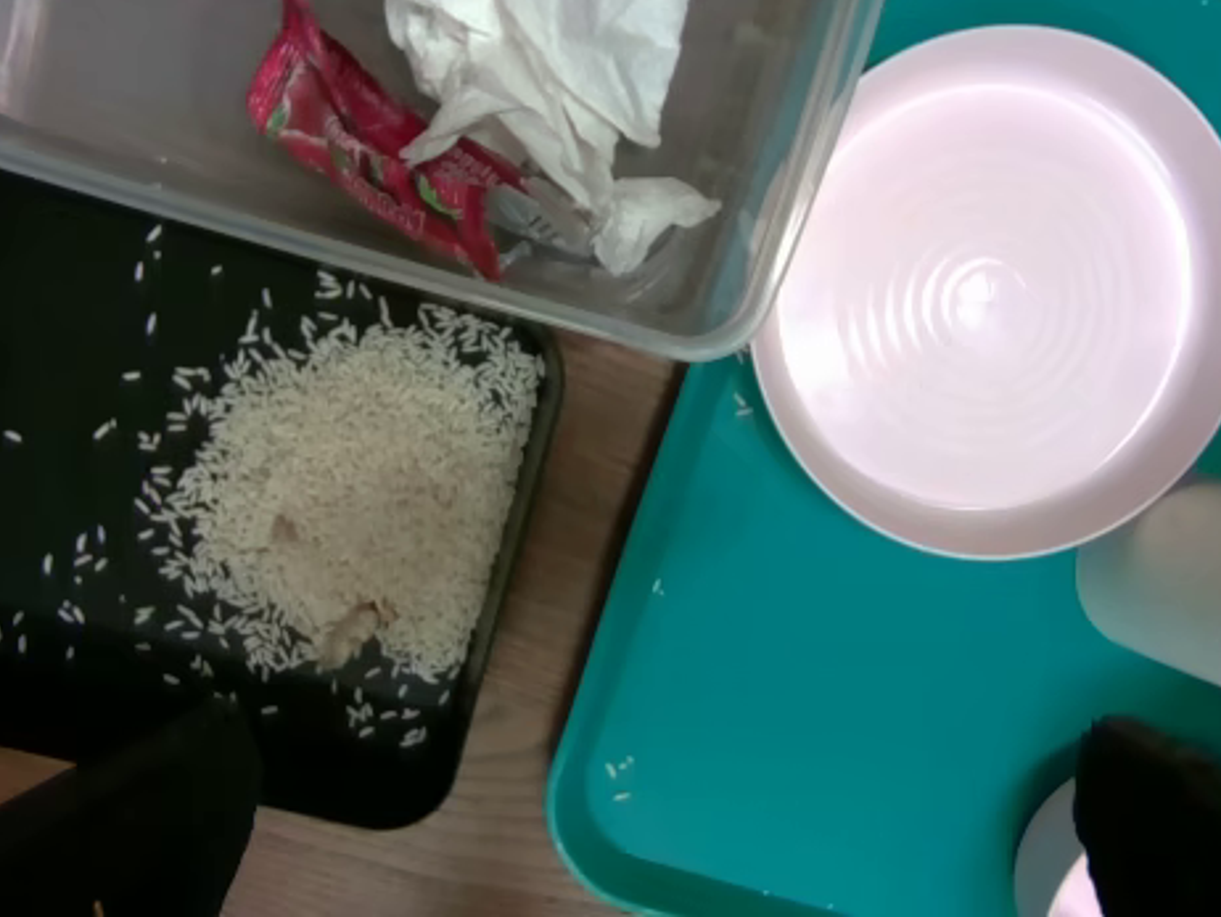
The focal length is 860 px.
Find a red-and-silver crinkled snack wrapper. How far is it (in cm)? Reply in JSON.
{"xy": [318, 101], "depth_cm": 25.5}
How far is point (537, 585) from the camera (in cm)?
32.5
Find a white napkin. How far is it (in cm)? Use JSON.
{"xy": [543, 43], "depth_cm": 24.8}
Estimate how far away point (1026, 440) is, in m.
0.327
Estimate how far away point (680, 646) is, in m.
0.330
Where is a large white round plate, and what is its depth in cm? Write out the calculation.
Pixel: (1005, 334)
Edges: (922, 548), (1122, 51)
Apparent size = sqrt((1122 - 922)^2 + (548 - 51)^2) = 536 px
Physical size: about 19.0 cm
Depth = focal length * physical size / apparent size = 860 * 19.0 / 536 = 30.5 cm
